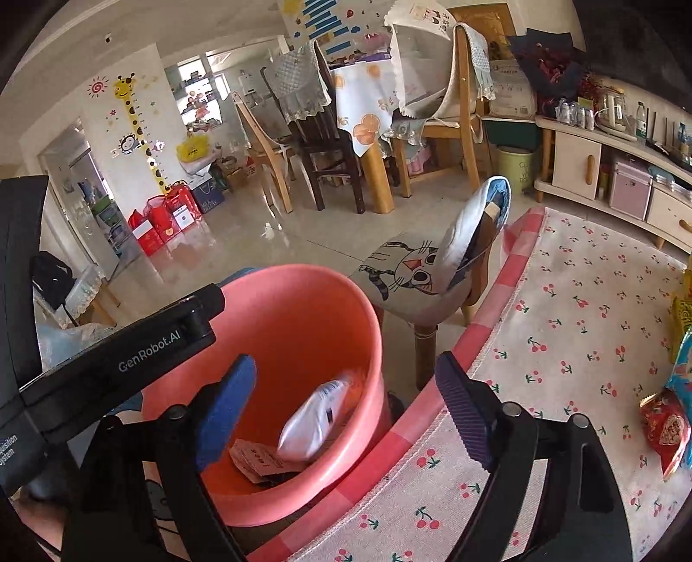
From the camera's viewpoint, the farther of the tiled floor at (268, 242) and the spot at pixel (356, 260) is the tiled floor at (268, 242).
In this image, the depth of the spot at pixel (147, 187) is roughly 86.2 in.
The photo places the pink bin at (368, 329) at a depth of 7.0 in.
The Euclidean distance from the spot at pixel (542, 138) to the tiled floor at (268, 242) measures 64.4 in.
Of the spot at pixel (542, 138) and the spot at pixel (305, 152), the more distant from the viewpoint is the spot at pixel (305, 152).
